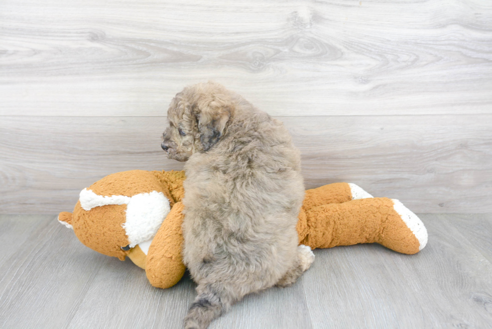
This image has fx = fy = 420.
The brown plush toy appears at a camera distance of 507 millimeters.
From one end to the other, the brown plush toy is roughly 450 millimeters.
